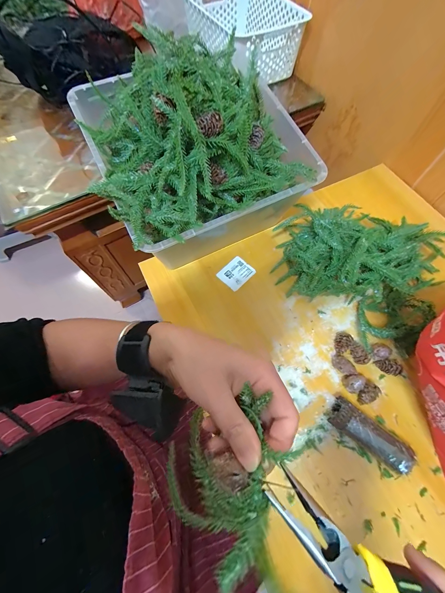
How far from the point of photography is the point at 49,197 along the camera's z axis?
49.0 centimetres

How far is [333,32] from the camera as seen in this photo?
554 millimetres

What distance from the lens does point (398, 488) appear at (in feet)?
1.026

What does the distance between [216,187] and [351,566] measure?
1.144ft

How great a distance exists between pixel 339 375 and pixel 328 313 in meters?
0.101

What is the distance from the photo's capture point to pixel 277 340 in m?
0.392

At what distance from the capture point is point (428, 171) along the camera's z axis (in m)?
0.495

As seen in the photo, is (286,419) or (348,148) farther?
(348,148)

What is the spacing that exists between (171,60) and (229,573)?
0.451 metres

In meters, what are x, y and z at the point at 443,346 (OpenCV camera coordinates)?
(0.219, 0.049, 0.238)

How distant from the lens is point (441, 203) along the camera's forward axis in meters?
0.503

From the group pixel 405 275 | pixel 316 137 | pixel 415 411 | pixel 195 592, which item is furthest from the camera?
pixel 316 137

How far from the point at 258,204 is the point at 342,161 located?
515 millimetres

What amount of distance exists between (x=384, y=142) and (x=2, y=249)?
145.1 cm

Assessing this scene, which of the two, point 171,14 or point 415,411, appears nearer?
point 415,411

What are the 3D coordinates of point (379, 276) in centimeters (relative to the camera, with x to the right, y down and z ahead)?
(24.0, -3.0, 36.8)

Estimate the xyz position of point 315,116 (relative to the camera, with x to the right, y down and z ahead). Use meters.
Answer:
(0.256, -0.497, 0.663)

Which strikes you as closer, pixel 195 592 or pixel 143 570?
pixel 143 570

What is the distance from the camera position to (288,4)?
0.603 m

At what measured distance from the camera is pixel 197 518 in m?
0.159

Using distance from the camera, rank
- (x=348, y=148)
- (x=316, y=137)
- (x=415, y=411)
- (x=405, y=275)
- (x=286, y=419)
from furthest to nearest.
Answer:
(x=316, y=137) → (x=348, y=148) → (x=405, y=275) → (x=415, y=411) → (x=286, y=419)

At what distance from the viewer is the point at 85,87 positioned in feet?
1.192

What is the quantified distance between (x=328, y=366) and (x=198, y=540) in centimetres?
30.1
